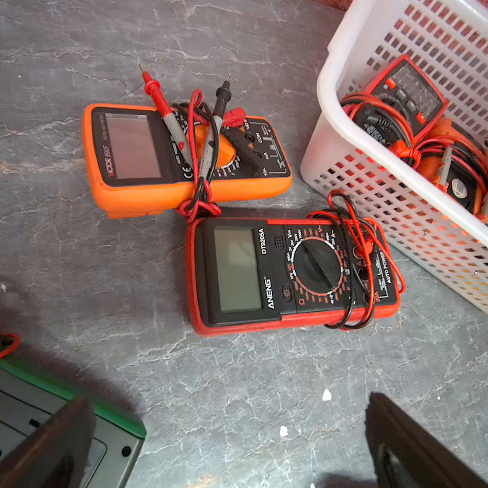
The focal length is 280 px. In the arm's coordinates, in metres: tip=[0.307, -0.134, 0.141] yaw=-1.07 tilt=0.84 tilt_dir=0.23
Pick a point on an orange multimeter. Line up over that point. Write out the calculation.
Orange multimeter: pixel (139, 171)
Where the gripper would land: (177, 378)
Offset right in the picture ≈ -0.041 m
Offset up in the picture ≈ 0.132 m
Picture right, in the arm's axes = (cos(yaw), sin(yaw)) = (cos(-1.07), sin(-1.07)) = (0.480, -0.877)
Picture up, in the arm's axes = (-sin(yaw), cos(yaw)) = (0.877, 0.480)
Move = offset right × picture right + offset up × picture up = -0.041 × (0.480, -0.877) + 0.132 × (0.877, 0.480) = (0.096, 0.099) m
New position = tip + move = (0.307, -0.134) + (0.096, 0.099) = (0.403, -0.035) m
Distance to move = √(0.096² + 0.099²) = 0.138 m
Lined up to begin with (within 0.02 m)? 0.138 ≥ 0.02, so no
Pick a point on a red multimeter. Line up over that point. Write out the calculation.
Red multimeter: pixel (268, 271)
Where the gripper would land: (177, 378)
Offset right in the picture ≈ 0.064 m
Offset up in the picture ≈ 0.075 m
Picture right, in the arm's axes = (cos(yaw), sin(yaw)) = (cos(-1.07), sin(-1.07)) = (0.480, -0.877)
Picture up, in the arm's axes = (-sin(yaw), cos(yaw)) = (0.877, 0.480)
Move = offset right × picture right + offset up × picture up = 0.064 × (0.480, -0.877) + 0.075 × (0.877, 0.480) = (0.096, -0.020) m
New position = tip + move = (0.307, -0.134) + (0.096, -0.020) = (0.403, -0.154) m
Distance to move = √(0.096² + (-0.020)²) = 0.098 m
Lined up to begin with (within 0.02 m)? 0.098 ≥ 0.02, so no
